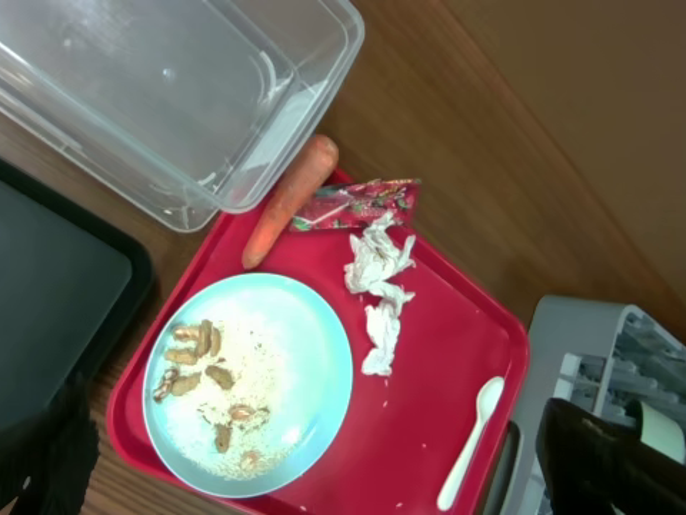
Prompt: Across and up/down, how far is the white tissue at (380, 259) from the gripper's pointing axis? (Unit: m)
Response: The in-plane displacement from the gripper axis to the white tissue at (380, 259) amounts to 0.061 m to the right and 0.125 m down.

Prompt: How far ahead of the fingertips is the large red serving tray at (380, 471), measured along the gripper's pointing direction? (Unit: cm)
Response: 25.3 cm ahead.

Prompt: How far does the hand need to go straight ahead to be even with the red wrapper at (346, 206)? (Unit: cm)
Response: Around 34.2 cm to go.

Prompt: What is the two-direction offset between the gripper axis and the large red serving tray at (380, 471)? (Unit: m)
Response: Shift 0.065 m to the right and 0.325 m down.

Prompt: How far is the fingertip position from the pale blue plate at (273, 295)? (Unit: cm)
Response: 31.2 cm from the fingertips.

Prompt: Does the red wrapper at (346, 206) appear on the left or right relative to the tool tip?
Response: Hmm, right.

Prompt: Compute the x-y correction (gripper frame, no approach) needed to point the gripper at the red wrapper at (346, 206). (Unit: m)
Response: To center the red wrapper at (346, 206) on the tool axis, the gripper moves 0.028 m to the right and 0.076 m down.

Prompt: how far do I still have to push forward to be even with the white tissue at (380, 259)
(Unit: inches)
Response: 13.0 in more.

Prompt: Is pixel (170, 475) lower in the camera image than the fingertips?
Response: Yes.

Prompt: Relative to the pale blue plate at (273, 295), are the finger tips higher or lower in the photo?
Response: In the photo, the finger tips appear lower than the pale blue plate at (273, 295).

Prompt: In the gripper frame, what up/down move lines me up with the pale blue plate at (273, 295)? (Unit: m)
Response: In the gripper's frame, the vertical correction needed to align with the pale blue plate at (273, 295) is 0.135 m down.

